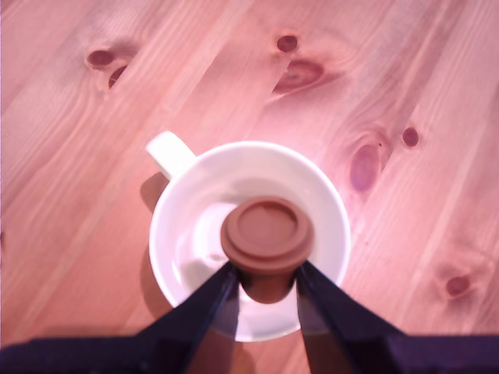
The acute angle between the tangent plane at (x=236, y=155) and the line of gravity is 20 deg.
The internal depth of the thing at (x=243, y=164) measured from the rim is 7.3 cm.
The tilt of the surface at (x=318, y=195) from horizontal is 58 deg.
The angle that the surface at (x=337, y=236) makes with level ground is 52 deg.
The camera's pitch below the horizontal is 77 deg.
